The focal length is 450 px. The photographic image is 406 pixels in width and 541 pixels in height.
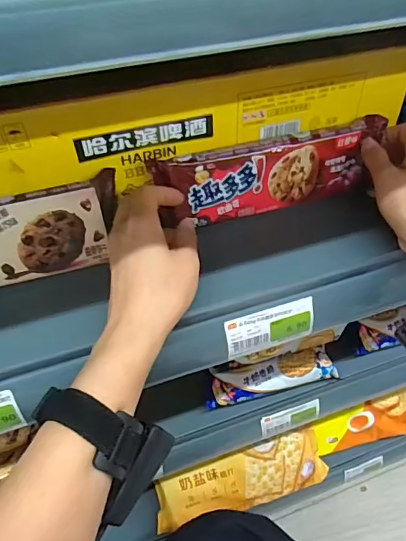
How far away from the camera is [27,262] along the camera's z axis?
37.4 cm

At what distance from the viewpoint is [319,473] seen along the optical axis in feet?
2.30

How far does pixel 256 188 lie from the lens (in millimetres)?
416

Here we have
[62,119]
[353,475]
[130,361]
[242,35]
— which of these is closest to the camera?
[242,35]

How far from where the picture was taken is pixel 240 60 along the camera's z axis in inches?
14.23

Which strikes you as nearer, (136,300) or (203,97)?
(136,300)

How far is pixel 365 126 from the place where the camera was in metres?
0.42

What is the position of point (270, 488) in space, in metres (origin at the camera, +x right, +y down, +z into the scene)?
(0.107, 0.347, 0.675)

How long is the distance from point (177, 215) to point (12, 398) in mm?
199

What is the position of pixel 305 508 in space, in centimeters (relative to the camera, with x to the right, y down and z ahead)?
(20.6, 48.0, 84.6)

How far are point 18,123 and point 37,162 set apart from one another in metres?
0.03

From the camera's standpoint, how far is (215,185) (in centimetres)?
40.1

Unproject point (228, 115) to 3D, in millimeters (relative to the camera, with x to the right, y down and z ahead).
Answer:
(23, -129, 393)

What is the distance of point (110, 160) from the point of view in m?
0.39

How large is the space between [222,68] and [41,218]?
0.595ft

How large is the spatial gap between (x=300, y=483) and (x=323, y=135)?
0.54 m

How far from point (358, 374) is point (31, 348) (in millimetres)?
400

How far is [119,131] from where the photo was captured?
1.229 feet

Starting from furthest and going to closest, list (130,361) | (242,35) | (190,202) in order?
1. (190,202)
2. (130,361)
3. (242,35)

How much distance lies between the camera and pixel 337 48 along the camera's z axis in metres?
0.38

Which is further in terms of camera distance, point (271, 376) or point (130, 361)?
point (271, 376)

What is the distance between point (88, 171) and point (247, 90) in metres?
0.15

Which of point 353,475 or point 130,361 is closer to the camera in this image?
point 130,361
